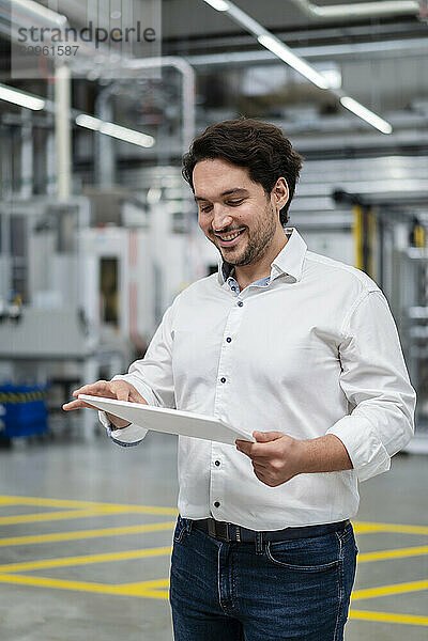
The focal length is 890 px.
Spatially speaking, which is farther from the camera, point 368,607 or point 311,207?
point 311,207

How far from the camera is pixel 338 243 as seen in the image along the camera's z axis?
1642 centimetres

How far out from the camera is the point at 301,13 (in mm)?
11141

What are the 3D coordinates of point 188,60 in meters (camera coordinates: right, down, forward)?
(-0.36, -3.73, 12.70)

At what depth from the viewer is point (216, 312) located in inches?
63.6

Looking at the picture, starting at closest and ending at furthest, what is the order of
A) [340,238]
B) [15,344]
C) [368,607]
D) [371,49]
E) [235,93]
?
[368,607]
[15,344]
[371,49]
[235,93]
[340,238]

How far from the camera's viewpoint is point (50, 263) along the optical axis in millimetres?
9805

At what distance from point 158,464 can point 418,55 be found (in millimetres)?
6948

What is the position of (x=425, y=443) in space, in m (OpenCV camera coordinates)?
(1.91, 1.12, 8.01)

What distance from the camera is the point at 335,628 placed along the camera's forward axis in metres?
1.58

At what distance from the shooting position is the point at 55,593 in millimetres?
4152

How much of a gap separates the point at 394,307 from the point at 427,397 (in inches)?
109

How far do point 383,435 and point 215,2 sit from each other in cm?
671

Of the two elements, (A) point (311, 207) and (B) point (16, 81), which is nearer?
(B) point (16, 81)

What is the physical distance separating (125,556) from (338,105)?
10972 millimetres

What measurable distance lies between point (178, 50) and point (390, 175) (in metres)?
4.06

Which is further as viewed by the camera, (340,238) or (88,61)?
(340,238)

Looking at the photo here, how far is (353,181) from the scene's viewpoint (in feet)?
48.4

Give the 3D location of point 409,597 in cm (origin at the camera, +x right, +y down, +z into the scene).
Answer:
(90, 127, 407)

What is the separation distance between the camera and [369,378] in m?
1.47

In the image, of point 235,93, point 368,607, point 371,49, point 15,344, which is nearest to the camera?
point 368,607

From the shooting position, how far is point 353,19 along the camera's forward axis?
11.6m

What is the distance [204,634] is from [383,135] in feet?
43.0
